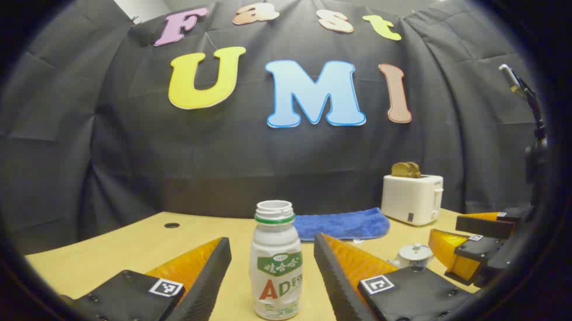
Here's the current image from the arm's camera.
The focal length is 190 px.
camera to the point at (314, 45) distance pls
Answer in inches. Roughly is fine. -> Approximately 25 inches.
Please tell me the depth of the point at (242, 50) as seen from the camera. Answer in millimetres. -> 637 millimetres, roughly.
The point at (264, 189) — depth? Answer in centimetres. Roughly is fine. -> 64 centimetres.
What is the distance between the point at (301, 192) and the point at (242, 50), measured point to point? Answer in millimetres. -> ~684 millimetres
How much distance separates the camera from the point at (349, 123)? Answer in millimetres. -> Somewhere near 645 millimetres.
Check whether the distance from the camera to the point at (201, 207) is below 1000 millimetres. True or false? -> true
